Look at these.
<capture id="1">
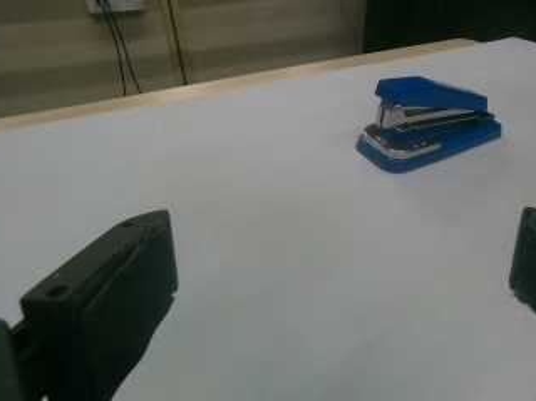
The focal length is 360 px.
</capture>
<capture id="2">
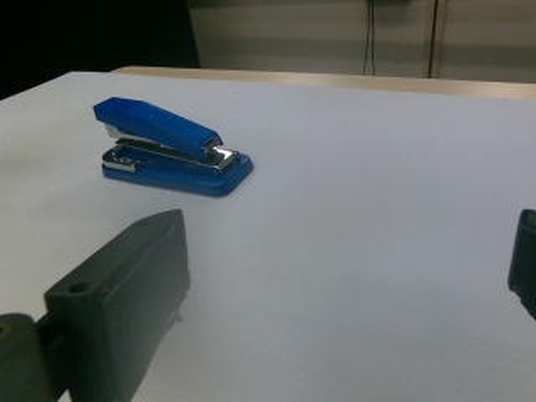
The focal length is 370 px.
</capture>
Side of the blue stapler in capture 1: right.
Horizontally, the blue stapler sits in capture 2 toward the left.
